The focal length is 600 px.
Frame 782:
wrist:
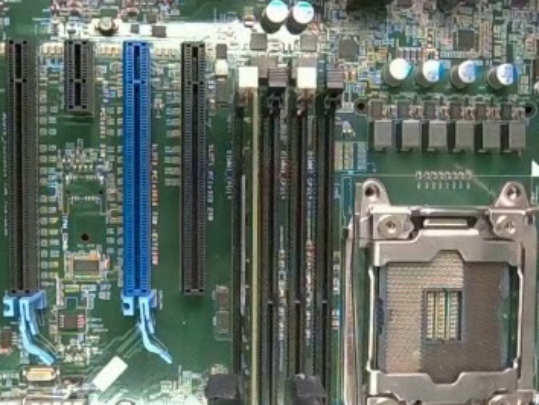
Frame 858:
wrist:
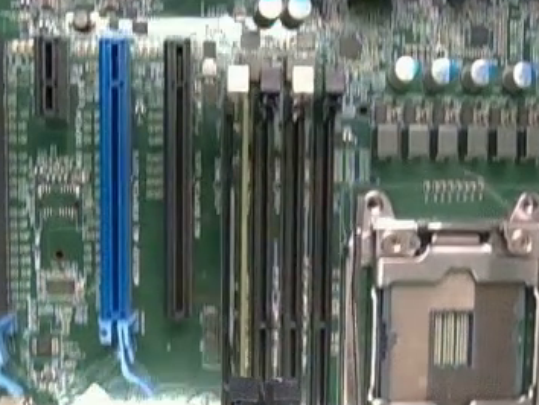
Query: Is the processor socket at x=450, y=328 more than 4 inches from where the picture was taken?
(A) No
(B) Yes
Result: B
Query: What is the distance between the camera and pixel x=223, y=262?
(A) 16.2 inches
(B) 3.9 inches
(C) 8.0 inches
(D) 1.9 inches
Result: C
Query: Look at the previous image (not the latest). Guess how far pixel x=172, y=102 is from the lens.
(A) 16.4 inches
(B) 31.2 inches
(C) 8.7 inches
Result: C
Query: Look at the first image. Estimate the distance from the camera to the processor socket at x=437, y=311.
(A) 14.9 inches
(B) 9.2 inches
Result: B
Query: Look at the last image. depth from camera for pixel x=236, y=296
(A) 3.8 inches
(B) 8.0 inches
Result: B
